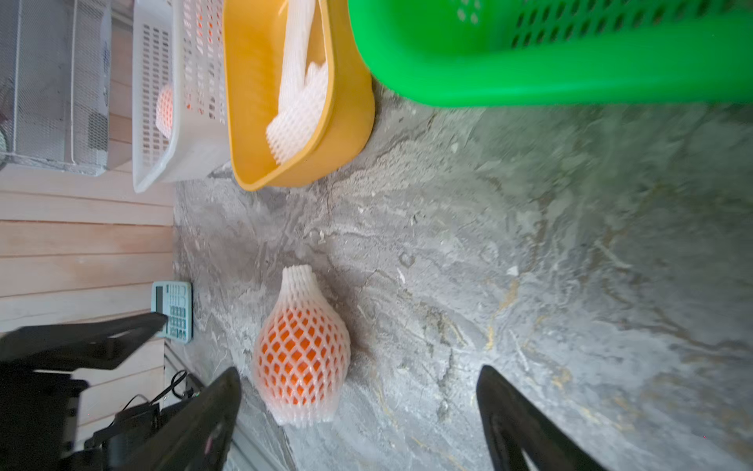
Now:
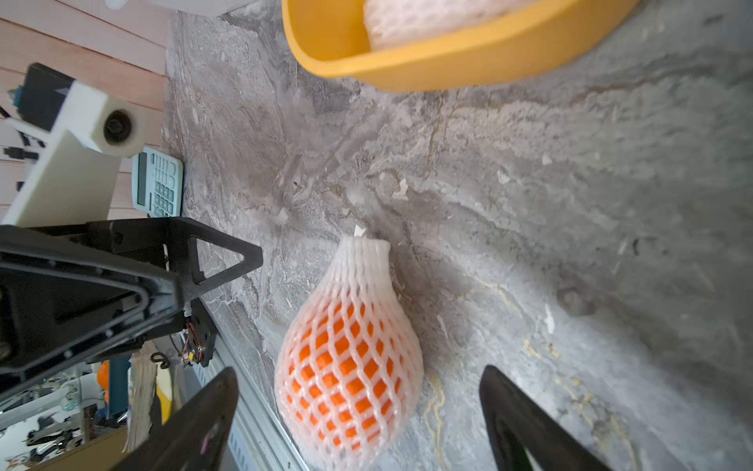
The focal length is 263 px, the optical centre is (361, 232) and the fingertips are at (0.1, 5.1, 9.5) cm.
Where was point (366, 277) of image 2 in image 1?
[297, 287]
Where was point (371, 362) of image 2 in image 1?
[305, 339]
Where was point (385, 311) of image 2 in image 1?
[311, 305]
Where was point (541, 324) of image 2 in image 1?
[399, 280]
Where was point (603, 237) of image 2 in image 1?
[404, 220]
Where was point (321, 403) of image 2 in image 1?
[281, 375]
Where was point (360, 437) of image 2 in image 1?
[304, 390]
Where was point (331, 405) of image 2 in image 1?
[285, 373]
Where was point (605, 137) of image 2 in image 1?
[388, 175]
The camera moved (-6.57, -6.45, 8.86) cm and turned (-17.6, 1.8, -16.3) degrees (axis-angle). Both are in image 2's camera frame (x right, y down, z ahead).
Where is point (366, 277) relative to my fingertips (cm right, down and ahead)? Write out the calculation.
Match in image 1: (297, 287)
Lens distortion: small
Corrected for the turn = (297, 287) rotated by (17.6, -1.8, 16.3) degrees = (287, 185)
Shift in y = 185 - 277 = -92 px
Pixels from centre = 185 - 232 = -47 px
Depth = (focal length * move down - pixels from centre * move ahead) / shift = (263 * (-6.45) - (-47) * 8.86) / (-92) = (-1696.35 - (-416.42)) / (-92) = -1279.93 / (-92) = 13.9 cm
Right of the camera ~ 0.3 cm
Down from the camera ~ 2.2 cm
Offset = (right, down, depth) - fingertips = (0.3, 2.2, 13.9) - (0.1, 5.1, 9.5) = (0.2, -2.9, 4.4) cm
Would the fingertips close on that exact spot? no
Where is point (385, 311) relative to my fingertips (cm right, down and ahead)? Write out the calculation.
Match in image 1: (311, 305)
Lens distortion: small
Corrected for the turn = (311, 305) rotated by (17.6, -1.8, 16.3) degrees = (297, 206)
Shift in y = 206 - 311 = -105 px
Pixels from centre = 206 - 232 = -26 px
Depth = (focal length * move down - pixels from centre * move ahead) / shift = (263 * (-6.45) - (-26) * 8.86) / (-105) = (-1696.35 - (-230.36)) / (-105) = -1465.99 / (-105) = 14.0 cm
Right of the camera ~ 1.3 cm
Down from the camera ~ 3.9 cm
Offset = (right, down, depth) - fingertips = (1.3, 3.9, 14.0) - (0.1, 5.1, 9.5) = (1.2, -1.2, 4.5) cm
Would the fingertips close on that exact spot? no
